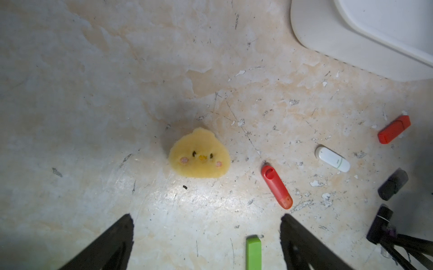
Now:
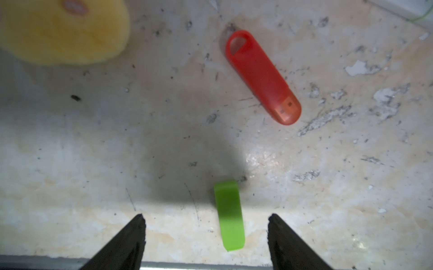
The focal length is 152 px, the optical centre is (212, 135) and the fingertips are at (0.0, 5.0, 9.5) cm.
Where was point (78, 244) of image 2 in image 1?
out of view
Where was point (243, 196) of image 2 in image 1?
[261, 247]
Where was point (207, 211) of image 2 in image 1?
[239, 257]
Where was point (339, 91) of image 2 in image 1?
[308, 192]
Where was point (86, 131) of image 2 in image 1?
[184, 205]
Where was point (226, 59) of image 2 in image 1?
[261, 175]
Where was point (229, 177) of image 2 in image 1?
[255, 235]
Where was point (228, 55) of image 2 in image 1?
[262, 174]
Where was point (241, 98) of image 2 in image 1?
[265, 193]
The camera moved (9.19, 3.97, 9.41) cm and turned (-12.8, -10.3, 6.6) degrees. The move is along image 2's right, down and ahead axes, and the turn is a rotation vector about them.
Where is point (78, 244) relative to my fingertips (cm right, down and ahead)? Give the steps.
In image 1: out of view, so can't triangulate
Depth ≈ 12.5 cm
Right of the camera ≈ -11.1 cm
Down from the camera ≈ 8.5 cm
Offset = (right, down, depth) - fingertips = (-11.1, 8.5, 12.5) - (0.0, 5.0, 9.5) = (-11.1, 3.5, 3.0) cm
Would closing now pinch that exact spot? no
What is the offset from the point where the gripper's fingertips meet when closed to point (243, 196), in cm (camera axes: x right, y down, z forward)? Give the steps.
In image 1: (261, 247)
Lens distortion: small
Without the rotation = (261, 247) rotated by (12.8, 10.3, -6.6) degrees = (295, 200)
Disparity in x = 295 - 243 = 52 px
Pixels from centre = 295 - 212 = 83 px
Depth = (focal length × move right - pixels from centre × move ahead) / disparity = (152 × 9.19 - 83 × 9.41) / 52 = (1396.88 - 781.03) / 52 = 615.85 / 52 = 11.8 cm
Right of the camera ≈ 2.4 cm
Down from the camera ≈ 4.5 cm
Offset = (right, down, depth) - fingertips = (2.4, 4.5, 11.8) - (0.0, 5.0, 9.5) = (2.4, -0.5, 2.3) cm
Would closing now pinch that exact spot? no
